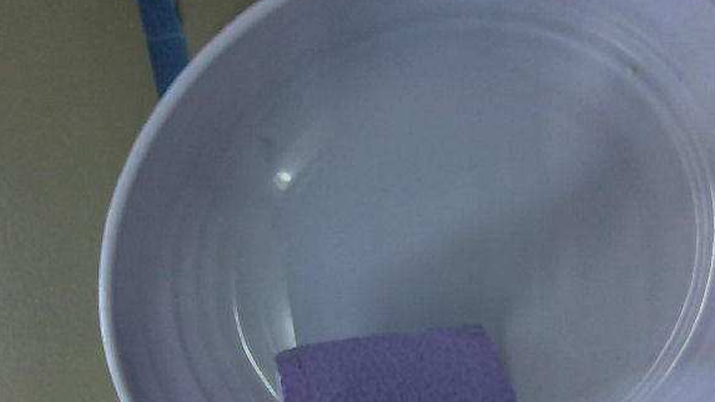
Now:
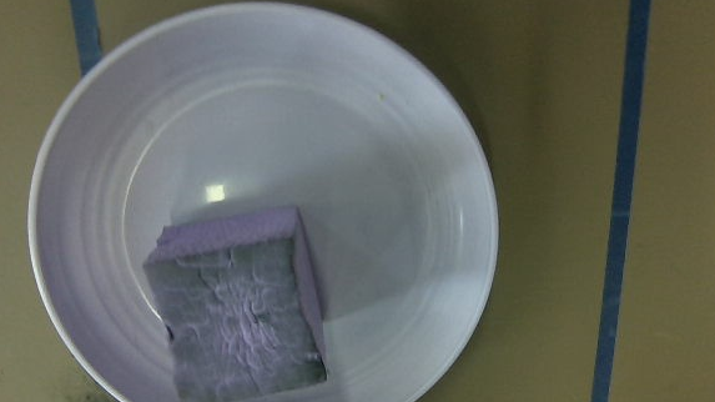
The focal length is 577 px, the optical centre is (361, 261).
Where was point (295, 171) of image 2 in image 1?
[486, 195]
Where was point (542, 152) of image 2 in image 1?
out of view
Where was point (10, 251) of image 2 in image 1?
[70, 339]
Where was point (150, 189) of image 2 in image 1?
[270, 239]
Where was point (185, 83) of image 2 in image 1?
[323, 73]
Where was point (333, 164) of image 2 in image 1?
[545, 179]
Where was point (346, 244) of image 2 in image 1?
[555, 291]
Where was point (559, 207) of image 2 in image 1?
out of view
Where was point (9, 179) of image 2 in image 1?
[57, 239]
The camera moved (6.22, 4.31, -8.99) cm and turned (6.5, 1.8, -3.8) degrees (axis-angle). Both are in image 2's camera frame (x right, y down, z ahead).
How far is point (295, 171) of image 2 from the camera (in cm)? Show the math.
Same point in image 1: (486, 195)
Lens distortion: small
Without the rotation = (486, 195) rotated by (-6.5, -1.8, 3.8) degrees = (468, 269)
Parallax in x = 468 - 295 = 173 px
Pixels from centre = 468 - 361 = 107 px
Depth = (focal length * move right - pixels from centre * move ahead) / parallax = (577 * 6.22 - 107 * (-8.99)) / 173 = (3588.94 - (-961.93)) / 173 = 4550.87 / 173 = 26.3 cm
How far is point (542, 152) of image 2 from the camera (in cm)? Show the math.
Same point in image 1: out of view, so can't triangulate
Estimated depth ≈ 27.4 cm
